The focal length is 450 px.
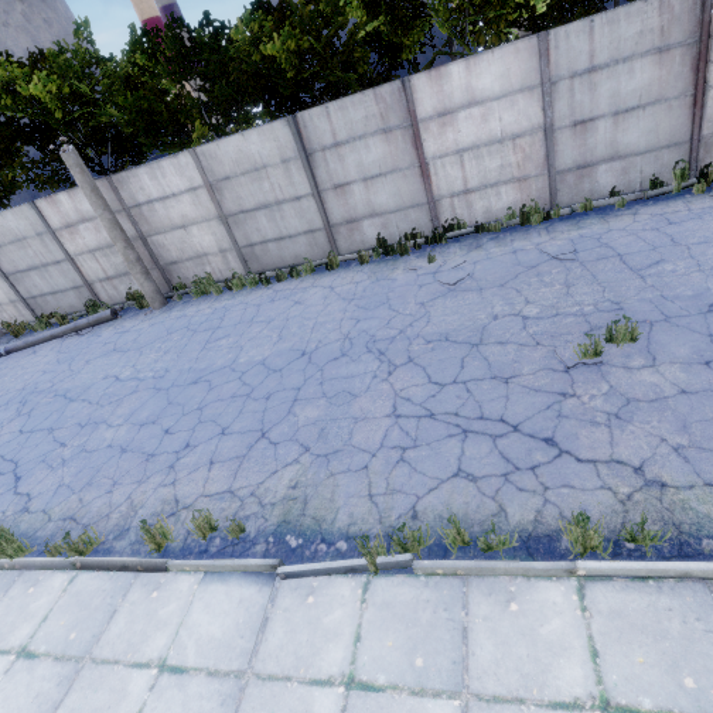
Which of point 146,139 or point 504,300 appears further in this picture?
point 146,139

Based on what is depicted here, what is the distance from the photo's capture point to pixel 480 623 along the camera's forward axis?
3.99 m

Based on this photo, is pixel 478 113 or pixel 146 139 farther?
pixel 146 139

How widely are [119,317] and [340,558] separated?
485 inches

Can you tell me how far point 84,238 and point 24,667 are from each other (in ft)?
41.6

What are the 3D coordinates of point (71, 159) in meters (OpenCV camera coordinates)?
(-7.27, -5.04, 11.70)

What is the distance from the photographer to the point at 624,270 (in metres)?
7.95

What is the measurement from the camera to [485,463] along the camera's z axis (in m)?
5.41

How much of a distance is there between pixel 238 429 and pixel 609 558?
5506 mm

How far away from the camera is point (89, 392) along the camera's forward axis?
34.3 feet

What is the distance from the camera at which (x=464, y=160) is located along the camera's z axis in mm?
10911

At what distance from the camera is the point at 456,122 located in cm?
1050

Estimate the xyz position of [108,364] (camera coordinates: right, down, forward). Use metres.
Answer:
(-6.24, 0.19, 11.52)

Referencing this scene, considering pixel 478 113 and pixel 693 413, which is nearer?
pixel 693 413

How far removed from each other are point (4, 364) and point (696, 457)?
670 inches

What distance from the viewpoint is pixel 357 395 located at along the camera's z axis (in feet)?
24.0

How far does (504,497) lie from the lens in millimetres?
4954

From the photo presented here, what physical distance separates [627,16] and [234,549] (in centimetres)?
1175

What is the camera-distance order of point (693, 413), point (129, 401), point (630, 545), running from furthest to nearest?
point (129, 401)
point (693, 413)
point (630, 545)

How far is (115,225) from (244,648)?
11.8 metres

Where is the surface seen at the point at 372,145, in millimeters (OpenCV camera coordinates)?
(409, -5234, 11188)

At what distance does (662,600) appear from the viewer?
3.70 m

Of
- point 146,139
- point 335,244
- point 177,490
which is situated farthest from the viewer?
point 146,139
